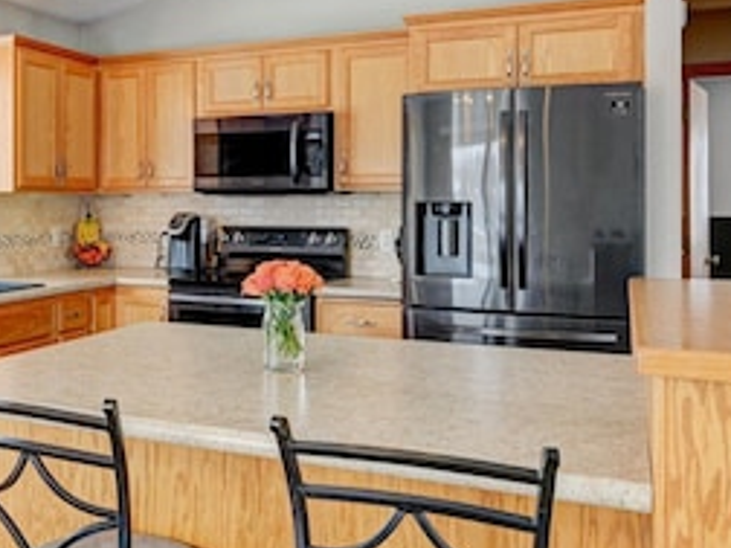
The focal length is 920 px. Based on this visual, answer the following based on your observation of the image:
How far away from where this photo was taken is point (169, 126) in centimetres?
483

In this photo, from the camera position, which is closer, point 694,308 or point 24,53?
point 694,308

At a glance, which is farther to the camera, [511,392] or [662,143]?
[662,143]

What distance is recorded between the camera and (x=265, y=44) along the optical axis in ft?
15.2

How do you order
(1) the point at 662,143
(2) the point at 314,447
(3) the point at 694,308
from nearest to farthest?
1. (2) the point at 314,447
2. (3) the point at 694,308
3. (1) the point at 662,143

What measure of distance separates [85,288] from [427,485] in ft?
9.79

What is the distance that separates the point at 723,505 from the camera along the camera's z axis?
1.38 metres

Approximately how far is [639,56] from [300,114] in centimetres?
150

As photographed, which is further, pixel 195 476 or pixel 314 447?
pixel 195 476

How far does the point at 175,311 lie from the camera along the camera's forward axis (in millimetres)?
4430

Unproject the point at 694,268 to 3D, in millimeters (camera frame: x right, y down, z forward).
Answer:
(1672, -54, 5372)

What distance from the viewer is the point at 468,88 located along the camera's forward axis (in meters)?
4.19

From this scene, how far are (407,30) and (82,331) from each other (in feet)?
6.94

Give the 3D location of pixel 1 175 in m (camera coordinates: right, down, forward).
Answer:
(-1.78, -0.48, 4.26)

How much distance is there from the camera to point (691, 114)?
4938 millimetres

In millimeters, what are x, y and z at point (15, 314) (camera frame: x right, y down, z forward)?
(-1517, 181, 3826)

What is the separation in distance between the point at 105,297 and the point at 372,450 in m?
3.45

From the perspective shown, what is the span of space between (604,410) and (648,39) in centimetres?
257

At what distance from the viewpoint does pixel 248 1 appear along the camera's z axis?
16.1 feet

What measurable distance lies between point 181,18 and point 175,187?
978 millimetres

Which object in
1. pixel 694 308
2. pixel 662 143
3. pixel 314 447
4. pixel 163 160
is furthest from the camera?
pixel 163 160

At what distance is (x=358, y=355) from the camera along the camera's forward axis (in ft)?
7.77

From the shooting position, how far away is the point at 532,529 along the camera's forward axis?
135cm
